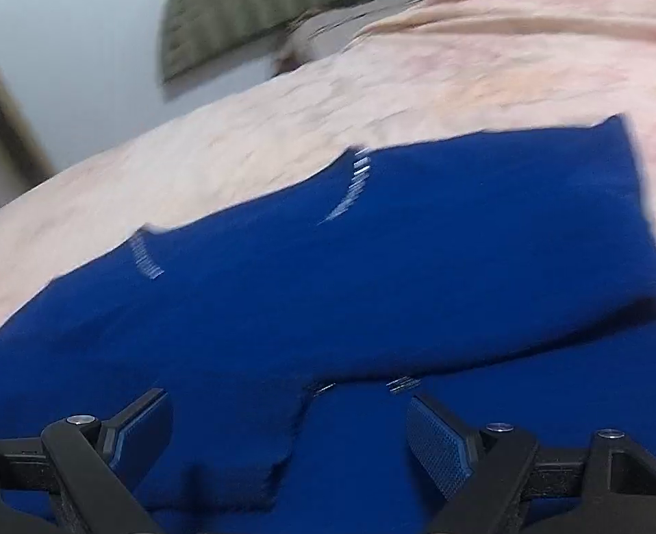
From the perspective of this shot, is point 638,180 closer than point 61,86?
Yes

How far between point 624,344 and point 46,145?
1.645m

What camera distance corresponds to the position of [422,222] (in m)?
0.266

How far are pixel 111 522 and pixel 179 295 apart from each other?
251 millimetres

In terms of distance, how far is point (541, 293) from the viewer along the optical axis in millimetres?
190

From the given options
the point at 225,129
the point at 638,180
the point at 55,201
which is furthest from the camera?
the point at 55,201

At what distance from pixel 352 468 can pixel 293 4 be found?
4.663 ft

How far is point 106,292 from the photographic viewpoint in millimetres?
341

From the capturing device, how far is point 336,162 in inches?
14.15

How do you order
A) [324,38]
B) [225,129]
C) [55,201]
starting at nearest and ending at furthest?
[225,129] < [55,201] < [324,38]

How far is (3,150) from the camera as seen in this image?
115.1cm

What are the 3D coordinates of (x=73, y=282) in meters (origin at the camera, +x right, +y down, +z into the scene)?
(-0.205, 0.012, 0.378)

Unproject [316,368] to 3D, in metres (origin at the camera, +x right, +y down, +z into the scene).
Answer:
(-0.005, 0.042, 0.211)

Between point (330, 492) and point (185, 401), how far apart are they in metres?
0.092

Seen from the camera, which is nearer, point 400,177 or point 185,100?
point 400,177

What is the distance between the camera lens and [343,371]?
206mm

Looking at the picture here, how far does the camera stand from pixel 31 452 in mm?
79

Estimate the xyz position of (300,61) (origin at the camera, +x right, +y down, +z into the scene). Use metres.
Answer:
(-0.064, -0.511, 1.201)

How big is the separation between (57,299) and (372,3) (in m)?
1.165

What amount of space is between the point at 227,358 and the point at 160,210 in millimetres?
244

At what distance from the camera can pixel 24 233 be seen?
1.900 feet

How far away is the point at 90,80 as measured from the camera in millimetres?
1342

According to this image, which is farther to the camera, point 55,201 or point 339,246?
point 55,201
